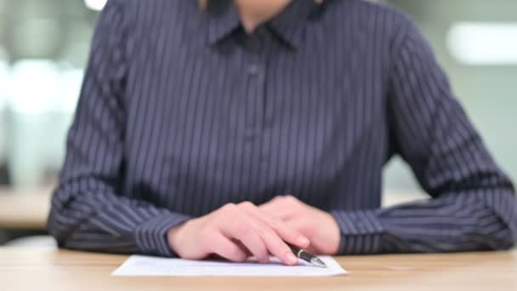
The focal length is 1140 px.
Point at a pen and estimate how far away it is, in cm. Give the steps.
Location: (307, 256)
Endpoints: (287, 245), (326, 267)
Size in pixels = sqrt((326 - 287)^2 + (267 - 245)^2) = 45 px
Real size ≈ 5.2 cm
Depth = focal length * real size / size in pixels = 1140 * 5.2 / 45 = 131.7 cm
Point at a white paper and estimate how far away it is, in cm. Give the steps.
Location: (224, 267)
Endpoints: (116, 269), (346, 272)
Size in pixels = sqrt((346 - 116)^2 + (272 - 269)^2) = 230 px
Real size ≈ 27.0 cm
Depth = focal length * real size / size in pixels = 1140 * 27.0 / 230 = 133.8 cm
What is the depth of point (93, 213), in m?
1.534
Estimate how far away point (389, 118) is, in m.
1.744
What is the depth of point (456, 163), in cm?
165.8
